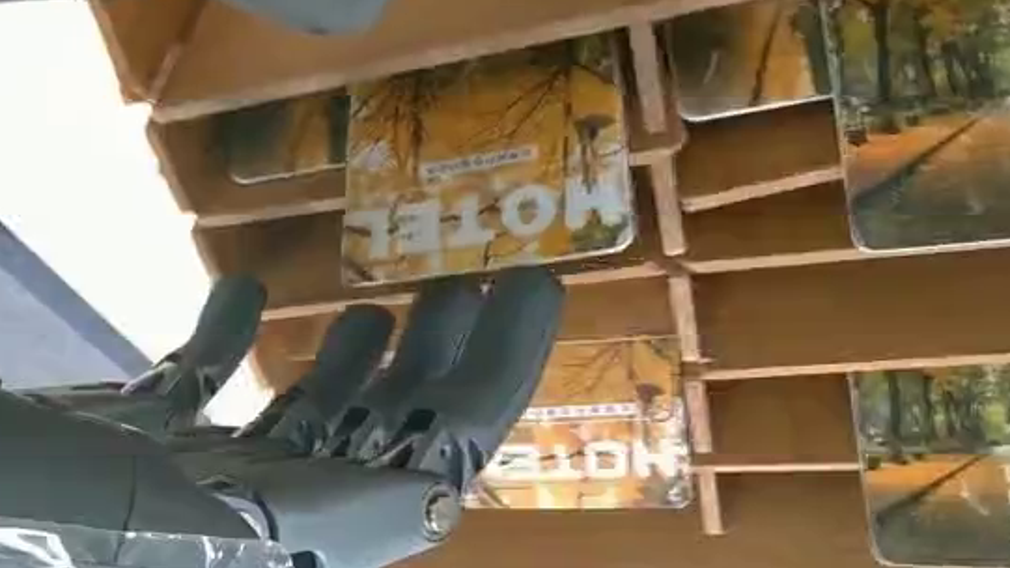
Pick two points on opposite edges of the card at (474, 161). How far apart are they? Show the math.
Physical span ≈ 5.4 cm
Edges: (348, 178), (626, 142)
Apparent span = √((626 - 348)² + (178 - 142)²) = 280 px
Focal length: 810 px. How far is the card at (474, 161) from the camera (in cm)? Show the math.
Distance = focal length · physical span / apparent span = 810 · 5.4 / 280 = 15.6 cm
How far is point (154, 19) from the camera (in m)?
0.173
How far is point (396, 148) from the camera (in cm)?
16.3
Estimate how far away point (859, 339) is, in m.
0.161
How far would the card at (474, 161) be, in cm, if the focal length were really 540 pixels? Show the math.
Distance = focal length · physical span / apparent span = 540 · 5.4 / 280 = 10.4 cm
